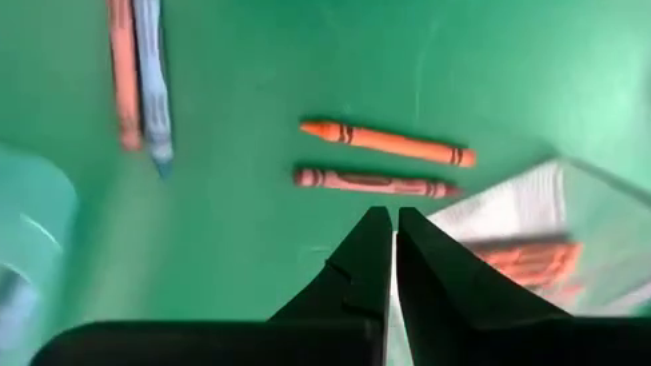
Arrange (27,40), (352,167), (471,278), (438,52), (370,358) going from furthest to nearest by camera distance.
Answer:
(352,167)
(438,52)
(27,40)
(471,278)
(370,358)

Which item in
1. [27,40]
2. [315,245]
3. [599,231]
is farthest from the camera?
[599,231]

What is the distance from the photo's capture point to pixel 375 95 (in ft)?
0.65

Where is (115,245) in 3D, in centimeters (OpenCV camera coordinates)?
(-9.8, 2.9, 21.3)

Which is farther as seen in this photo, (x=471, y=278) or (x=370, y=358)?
(x=471, y=278)

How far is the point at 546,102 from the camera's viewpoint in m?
0.22

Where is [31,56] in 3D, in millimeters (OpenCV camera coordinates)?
(-109, -47, 166)

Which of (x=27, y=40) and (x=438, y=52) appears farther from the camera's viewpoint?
(x=438, y=52)

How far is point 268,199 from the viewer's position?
0.710 feet

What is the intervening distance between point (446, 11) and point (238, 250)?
0.504ft

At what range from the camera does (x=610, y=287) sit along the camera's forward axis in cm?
30.9

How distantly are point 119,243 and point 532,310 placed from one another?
19.9 centimetres

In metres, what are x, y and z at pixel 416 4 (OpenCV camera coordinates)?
(0.039, -0.077, 0.180)

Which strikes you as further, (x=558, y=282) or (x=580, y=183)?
(x=558, y=282)

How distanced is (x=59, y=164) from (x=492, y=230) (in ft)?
0.73

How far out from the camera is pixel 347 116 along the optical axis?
20.1 centimetres

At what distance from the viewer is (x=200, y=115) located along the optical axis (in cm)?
18.9

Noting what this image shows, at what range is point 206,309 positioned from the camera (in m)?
0.24

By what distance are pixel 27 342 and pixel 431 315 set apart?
0.23m

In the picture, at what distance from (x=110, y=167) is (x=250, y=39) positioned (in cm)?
8.2

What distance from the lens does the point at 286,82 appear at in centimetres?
18.8

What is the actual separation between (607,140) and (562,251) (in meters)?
0.07

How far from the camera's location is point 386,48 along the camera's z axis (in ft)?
0.62
